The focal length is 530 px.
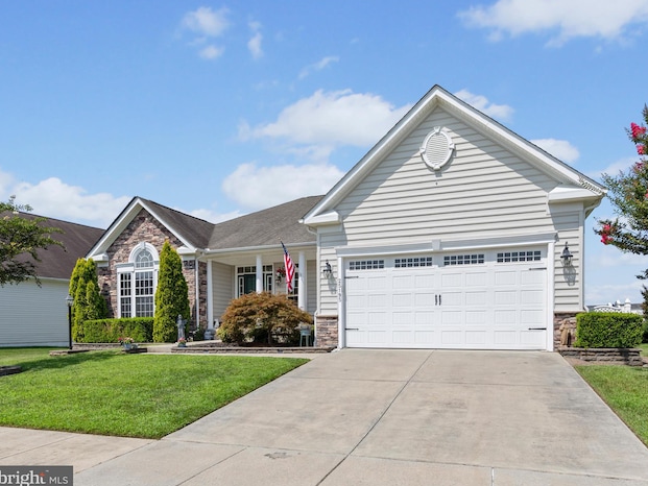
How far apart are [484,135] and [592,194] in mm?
2916

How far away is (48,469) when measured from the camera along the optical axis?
5971 millimetres

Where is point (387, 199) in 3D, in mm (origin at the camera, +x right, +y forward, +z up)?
(1707, 14227, 1162)

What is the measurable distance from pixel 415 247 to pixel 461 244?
1.17m

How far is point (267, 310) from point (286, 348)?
2.12 meters

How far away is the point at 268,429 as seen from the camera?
7.38 meters

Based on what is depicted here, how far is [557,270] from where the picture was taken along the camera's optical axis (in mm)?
12306

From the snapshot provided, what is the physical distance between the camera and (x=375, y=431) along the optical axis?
7.05 metres

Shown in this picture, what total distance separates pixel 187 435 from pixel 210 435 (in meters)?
0.32

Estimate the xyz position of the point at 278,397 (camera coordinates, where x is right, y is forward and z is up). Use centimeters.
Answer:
(-78, 905, -264)

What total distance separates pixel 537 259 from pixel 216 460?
365 inches

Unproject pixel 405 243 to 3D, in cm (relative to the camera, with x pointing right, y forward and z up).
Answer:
(212, 1384, -1)

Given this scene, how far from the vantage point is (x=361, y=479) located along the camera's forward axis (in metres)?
5.38

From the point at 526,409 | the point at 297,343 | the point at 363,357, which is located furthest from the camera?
the point at 297,343

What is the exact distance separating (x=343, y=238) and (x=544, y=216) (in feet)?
16.8

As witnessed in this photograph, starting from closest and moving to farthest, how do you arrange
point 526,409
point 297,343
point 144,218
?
1. point 526,409
2. point 297,343
3. point 144,218

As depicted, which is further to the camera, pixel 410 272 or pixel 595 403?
pixel 410 272

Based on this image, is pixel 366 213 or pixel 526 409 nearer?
pixel 526 409

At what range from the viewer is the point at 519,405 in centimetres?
791

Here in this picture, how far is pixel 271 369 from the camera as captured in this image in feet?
35.8

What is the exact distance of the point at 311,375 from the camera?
419 inches

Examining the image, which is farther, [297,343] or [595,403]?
[297,343]

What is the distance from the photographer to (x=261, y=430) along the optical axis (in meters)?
7.35
